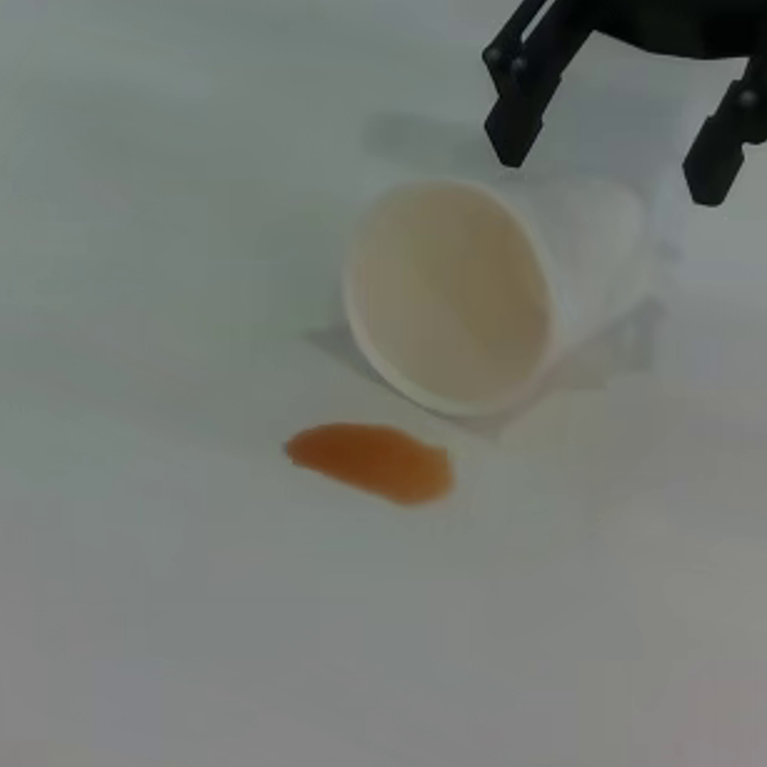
- Going from the bottom of the image toward the top, which do you get to later: the white cup or the blot?
1. the blot
2. the white cup
- 2.
- If you wanted to hide one of these under the other, which would go on top, the blot or the white cup?
1. the white cup
2. the blot
- 1.
